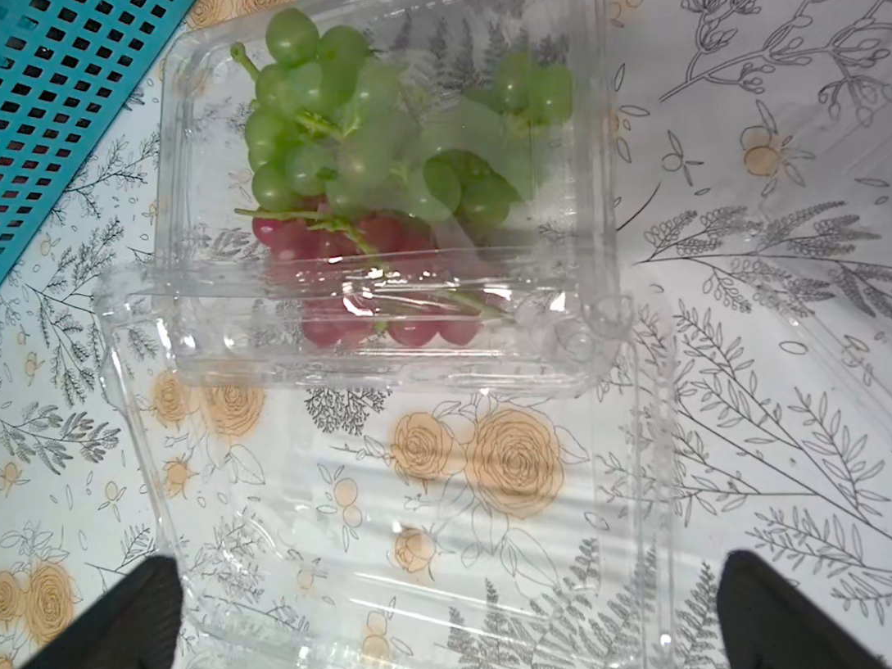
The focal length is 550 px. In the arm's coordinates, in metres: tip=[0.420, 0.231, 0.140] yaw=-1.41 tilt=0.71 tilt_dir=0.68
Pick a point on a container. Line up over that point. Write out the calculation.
Container: pixel (459, 56)
Where the gripper would land: (575, 460)
Gap right in the image ≈ -0.045 m
Gap up in the image ≈ 0.158 m
Image right, in the arm's axes = (cos(yaw), sin(yaw)) = (cos(-1.41), sin(-1.41)) = (0.160, -0.987)
Image up, in the arm's axes = (-sin(yaw), cos(yaw)) = (0.987, 0.160)
Move = gap right × image right + gap up × image up = -0.045 × (0.160, -0.987) + 0.158 × (0.987, 0.160) = (0.149, 0.070) m
Goal = tip + move = (0.420, 0.231) + (0.149, 0.070) = (0.569, 0.301) m
Distance to move = √(0.149² + 0.070²) = 0.165 m
Lined up before the move (within 0.02 m)? 0.165 ≥ 0.02, so no
